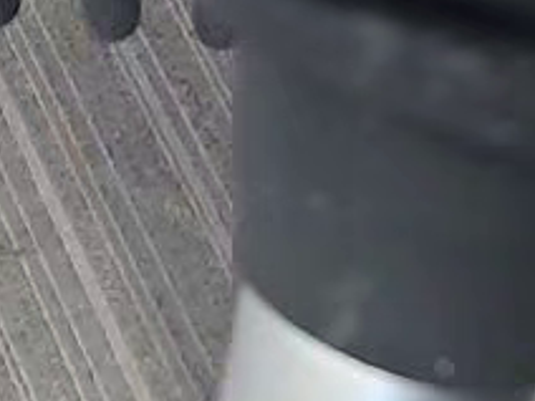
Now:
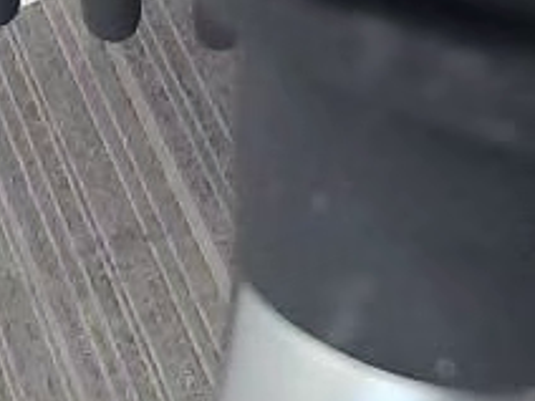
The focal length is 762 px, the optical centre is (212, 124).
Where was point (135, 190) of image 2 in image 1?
[6, 202]
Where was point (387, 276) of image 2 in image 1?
on the gripper
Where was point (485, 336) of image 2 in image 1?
on the gripper
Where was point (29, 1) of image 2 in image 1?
out of view
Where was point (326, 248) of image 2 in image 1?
on the gripper
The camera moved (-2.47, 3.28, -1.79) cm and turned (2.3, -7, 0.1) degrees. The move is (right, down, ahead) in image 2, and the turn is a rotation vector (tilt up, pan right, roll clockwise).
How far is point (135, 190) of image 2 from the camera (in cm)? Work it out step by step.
In image 1: (6, 202)
Lens distortion: small
Without the rotation = (6, 202) rotated by (-2.3, 7, -0.1) degrees = (103, 231)
Disparity in y = 231 − 190 = 41 px
Pixels from centre = 231 − 124 = 107 px
Depth = (focal length × move down − pixels from centre × move ahead) / disparity = (762 × 3.28 − 107 × (-1.79)) / 41 = (2499.36 − (-191.53)) / 41 = 2690.89 / 41 = 65.6 cm
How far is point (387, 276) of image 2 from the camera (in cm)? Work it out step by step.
In image 1: it moves with the camera, so can't triangulate
Estimated depth ≈ 6.5 cm
